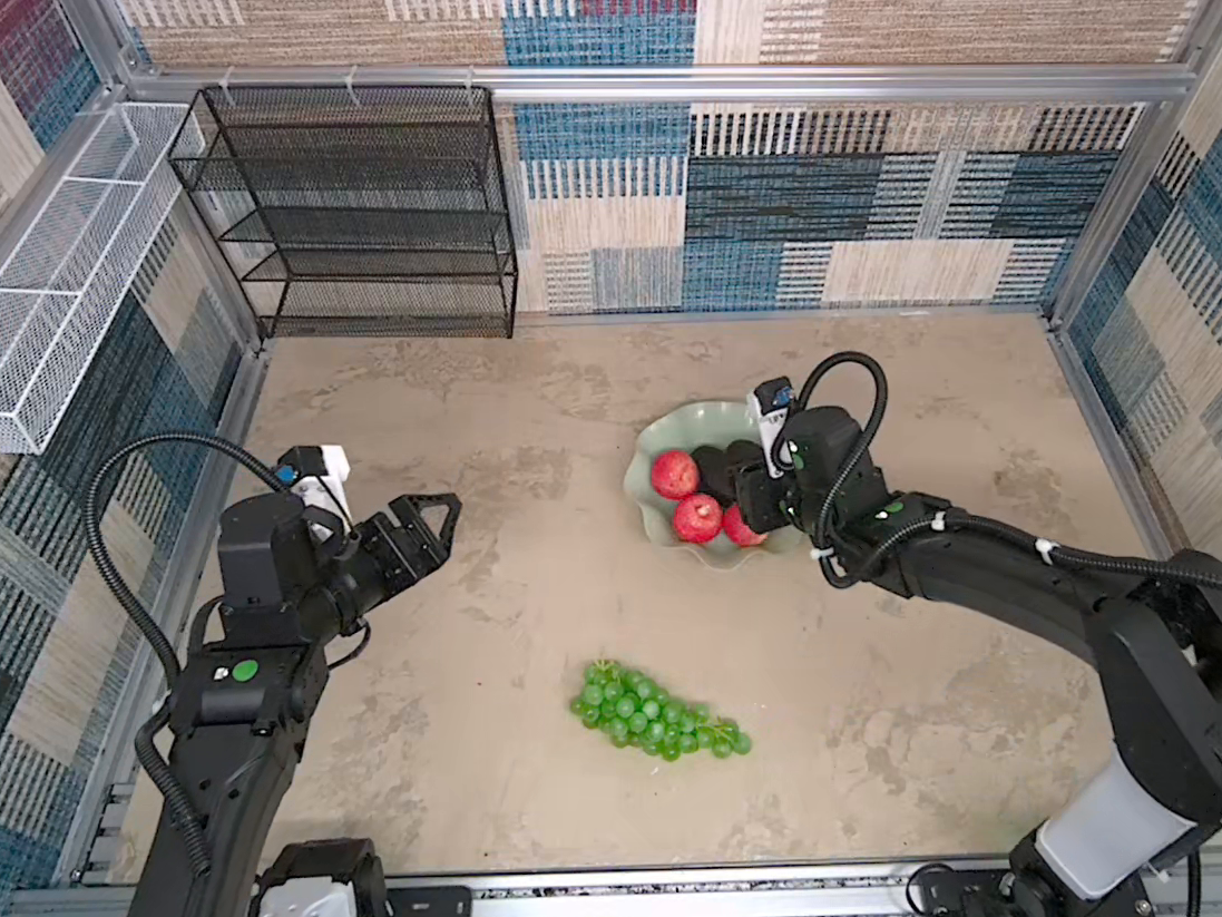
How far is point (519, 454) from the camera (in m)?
1.086
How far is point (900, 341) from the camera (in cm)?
120.7
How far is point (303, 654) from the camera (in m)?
0.571
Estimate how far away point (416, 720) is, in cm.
87.6
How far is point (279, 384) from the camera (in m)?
1.186
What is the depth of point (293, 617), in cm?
57.7
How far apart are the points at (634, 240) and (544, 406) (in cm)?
26.2
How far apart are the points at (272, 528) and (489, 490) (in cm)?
49.0
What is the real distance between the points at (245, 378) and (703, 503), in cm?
71.5
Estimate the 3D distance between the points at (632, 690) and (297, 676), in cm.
38.1
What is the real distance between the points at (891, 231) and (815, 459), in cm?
57.1
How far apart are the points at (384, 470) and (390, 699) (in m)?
0.300
